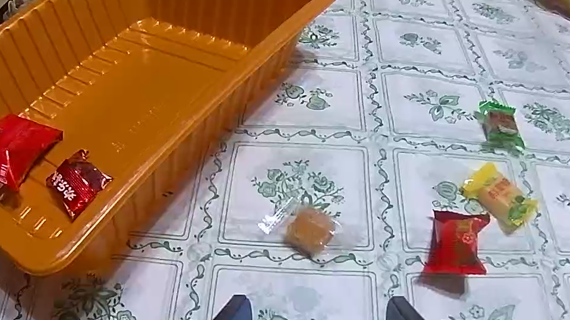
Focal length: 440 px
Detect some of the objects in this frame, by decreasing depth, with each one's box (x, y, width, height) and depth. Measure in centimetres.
- green candy packet: [476, 101, 49, 50], 29.4 cm
- yellow candy packet: [461, 163, 77, 68], 25.3 cm
- clear plastic snack packet: [257, 195, 89, 64], 22.9 cm
- brown candy in clear wrapper: [285, 207, 50, 51], 22.8 cm
- red candy packet: [46, 150, 66, 70], 22.6 cm
- red candy packet: [424, 210, 66, 65], 22.3 cm

